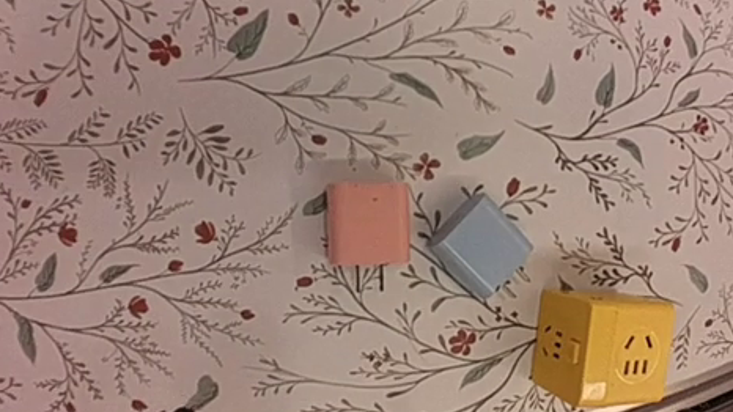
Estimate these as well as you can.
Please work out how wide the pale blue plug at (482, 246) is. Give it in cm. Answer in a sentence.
The physical width of the pale blue plug at (482, 246) comes out to 4.8 cm.
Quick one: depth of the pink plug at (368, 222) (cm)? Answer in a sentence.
In this image, the depth of the pink plug at (368, 222) is roughly 26.7 cm.
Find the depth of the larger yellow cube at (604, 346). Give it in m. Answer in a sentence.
The camera is separated from the larger yellow cube at (604, 346) by 0.261 m.
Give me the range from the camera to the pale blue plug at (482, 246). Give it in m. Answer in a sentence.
The pale blue plug at (482, 246) is at a depth of 0.282 m.
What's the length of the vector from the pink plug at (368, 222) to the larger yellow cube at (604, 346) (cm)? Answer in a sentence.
The Euclidean distance from the pink plug at (368, 222) to the larger yellow cube at (604, 346) measures 13.9 cm.
